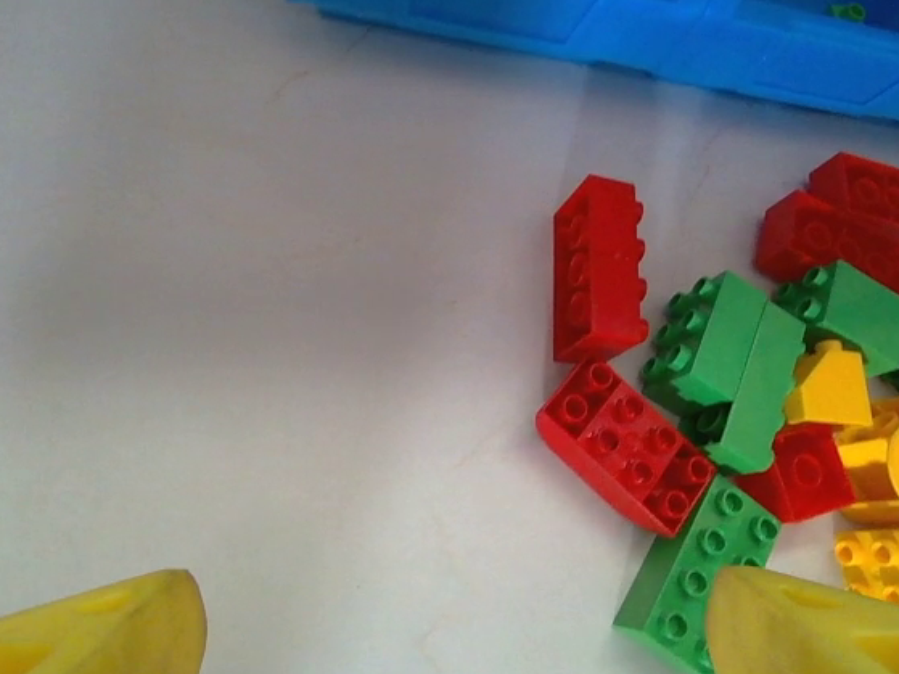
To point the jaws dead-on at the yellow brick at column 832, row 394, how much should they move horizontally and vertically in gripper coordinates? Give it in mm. It's 142 mm right and 39 mm down in the gripper's frame.
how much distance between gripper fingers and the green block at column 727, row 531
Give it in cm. The green block at column 727, row 531 is 16.2 cm away.
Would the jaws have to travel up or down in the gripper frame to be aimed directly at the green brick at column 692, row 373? To aim directly at the green brick at column 692, row 373, the end effector must shift, in its own frame, down.
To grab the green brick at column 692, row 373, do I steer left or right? Looks like right.
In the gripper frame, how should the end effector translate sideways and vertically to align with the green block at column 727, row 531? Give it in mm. The alignment correction needed for the green block at column 727, row 531 in the gripper's own frame is 97 mm right and 76 mm down.
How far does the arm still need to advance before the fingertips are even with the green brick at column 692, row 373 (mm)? 130 mm in the pointing direction.
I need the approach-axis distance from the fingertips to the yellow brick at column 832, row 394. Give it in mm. 138 mm in the pointing direction.
